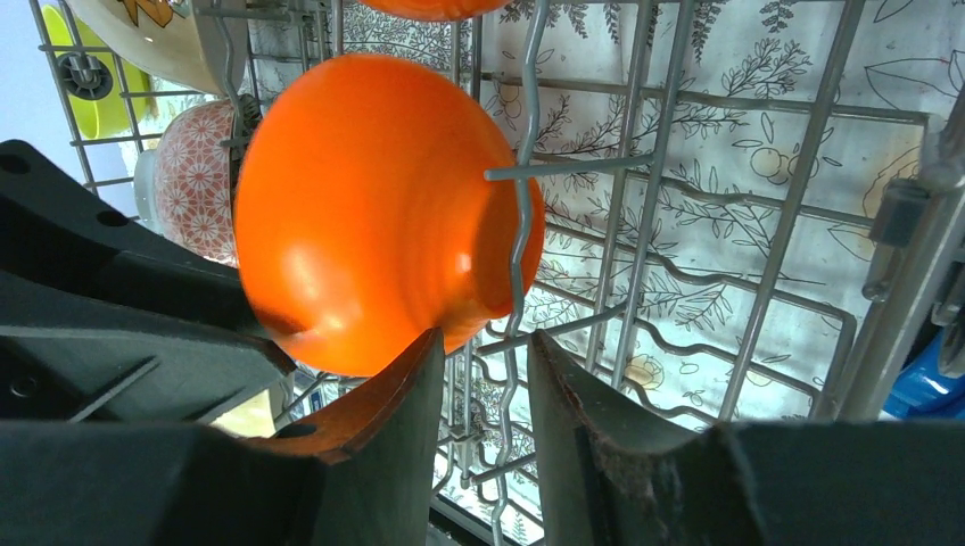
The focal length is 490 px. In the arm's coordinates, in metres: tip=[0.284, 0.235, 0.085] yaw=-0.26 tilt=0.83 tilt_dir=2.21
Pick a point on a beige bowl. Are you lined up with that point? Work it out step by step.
Beige bowl: at (165, 39)
Going straight down, the gripper lands at: (520, 317)
Gap right in the picture ≈ -0.184 m
Gap up in the picture ≈ 0.091 m
Picture right, in the arm's axes = (cos(yaw), sin(yaw)) = (cos(-0.26), sin(-0.26)) = (0.966, -0.257)
Picture up, in the arm's axes = (-sin(yaw), cos(yaw)) = (0.257, 0.966)
Move = gap right × picture right + gap up × picture up = -0.184 × (0.966, -0.257) + 0.091 × (0.257, 0.966) = (-0.154, 0.135) m
Target = tip + move = (0.284, 0.235) + (-0.154, 0.135) = (0.130, 0.370) m
Length of the move = √((-0.154)² + 0.135²) = 0.205 m
Lined up (within 0.02 m)? 0.205 ≥ 0.02, so no
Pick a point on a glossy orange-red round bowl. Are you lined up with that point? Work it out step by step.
Glossy orange-red round bowl: at (377, 224)
Going straight down, the gripper lands at: (520, 317)
Gap right in the picture ≈ -0.017 m
Gap up in the picture ≈ 0.038 m
Picture right, in the arm's axes = (cos(yaw), sin(yaw)) = (cos(-0.26), sin(-0.26)) = (0.966, -0.257)
Picture up, in the arm's axes = (-sin(yaw), cos(yaw)) = (0.257, 0.966)
Move = gap right × picture right + gap up × picture up = -0.017 × (0.966, -0.257) + 0.038 × (0.257, 0.966) = (-0.007, 0.041) m
Target = tip + move = (0.284, 0.235) + (-0.007, 0.041) = (0.277, 0.276) m
Length of the move = √((-0.007)² + 0.041²) = 0.042 m
Lined up (within 0.02 m)? 0.042 ≥ 0.02, so no
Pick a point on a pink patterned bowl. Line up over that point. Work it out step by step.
Pink patterned bowl: at (192, 164)
Going straight down, the gripper lands at: (520, 317)
Gap right in the picture ≈ -0.187 m
Gap up in the picture ≈ 0.034 m
Picture right, in the arm's axes = (cos(yaw), sin(yaw)) = (cos(-0.26), sin(-0.26)) = (0.966, -0.257)
Picture up, in the arm's axes = (-sin(yaw), cos(yaw)) = (0.257, 0.966)
Move = gap right × picture right + gap up × picture up = -0.187 × (0.966, -0.257) + 0.034 × (0.257, 0.966) = (-0.172, 0.081) m
Target = tip + move = (0.284, 0.235) + (-0.172, 0.081) = (0.112, 0.316) m
Length of the move = √((-0.172)² + 0.081²) = 0.190 m
Lined up to begin with (within 0.02 m)? 0.190 ≥ 0.02, so no
